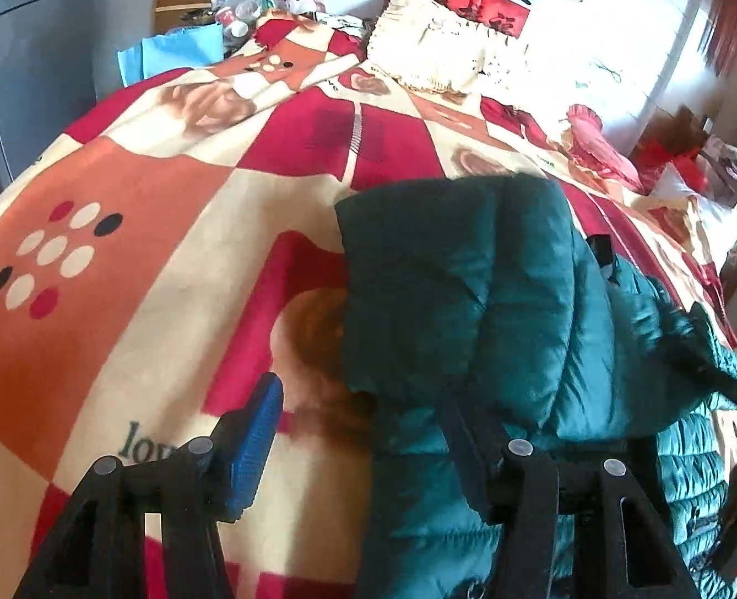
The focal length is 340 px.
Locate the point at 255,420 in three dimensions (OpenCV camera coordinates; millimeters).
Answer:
(-32, 35, 90)

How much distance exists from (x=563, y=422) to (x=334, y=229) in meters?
0.213

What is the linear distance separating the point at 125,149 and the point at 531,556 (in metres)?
0.435

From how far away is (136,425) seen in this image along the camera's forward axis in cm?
14.0

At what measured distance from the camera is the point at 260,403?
9.8cm

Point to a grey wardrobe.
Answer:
(32, 52)

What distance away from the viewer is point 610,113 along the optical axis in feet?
2.794

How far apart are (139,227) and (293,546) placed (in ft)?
0.817

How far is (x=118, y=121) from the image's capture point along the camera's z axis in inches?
11.55

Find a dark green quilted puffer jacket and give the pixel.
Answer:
[472, 295]

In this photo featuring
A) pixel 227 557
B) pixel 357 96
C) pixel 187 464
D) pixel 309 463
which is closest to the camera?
pixel 187 464

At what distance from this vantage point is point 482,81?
76.1 centimetres

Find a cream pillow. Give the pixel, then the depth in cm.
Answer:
(434, 46), 71.2 cm

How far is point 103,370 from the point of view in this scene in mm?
151

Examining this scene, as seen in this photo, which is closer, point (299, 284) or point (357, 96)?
point (299, 284)

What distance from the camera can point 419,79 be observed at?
750mm

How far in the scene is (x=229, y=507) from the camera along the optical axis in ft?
0.204

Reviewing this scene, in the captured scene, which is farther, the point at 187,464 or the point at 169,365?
the point at 169,365

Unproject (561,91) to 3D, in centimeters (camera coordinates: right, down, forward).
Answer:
(62.6, -66.9, 81.5)

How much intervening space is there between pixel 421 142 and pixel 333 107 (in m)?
0.147

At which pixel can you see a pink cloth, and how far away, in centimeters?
[599, 144], 76.8 centimeters
